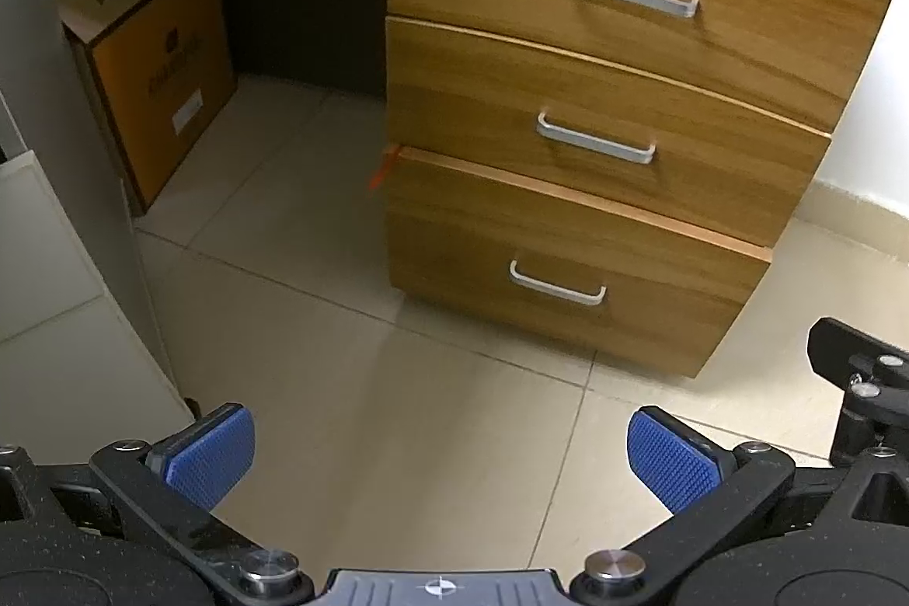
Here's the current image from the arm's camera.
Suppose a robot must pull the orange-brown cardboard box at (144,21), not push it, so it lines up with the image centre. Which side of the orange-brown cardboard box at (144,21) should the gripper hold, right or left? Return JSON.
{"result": "right"}
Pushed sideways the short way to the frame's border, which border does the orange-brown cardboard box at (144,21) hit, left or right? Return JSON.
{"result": "left"}
